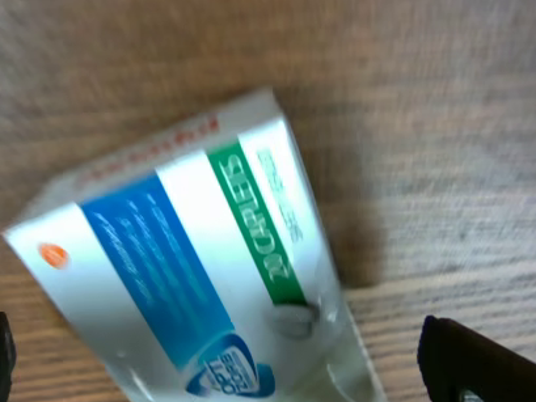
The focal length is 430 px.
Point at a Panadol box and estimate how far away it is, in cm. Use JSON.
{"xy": [168, 241], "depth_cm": 7.1}
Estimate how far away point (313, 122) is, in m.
0.09
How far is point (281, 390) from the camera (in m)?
0.08
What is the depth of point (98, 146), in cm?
9.1
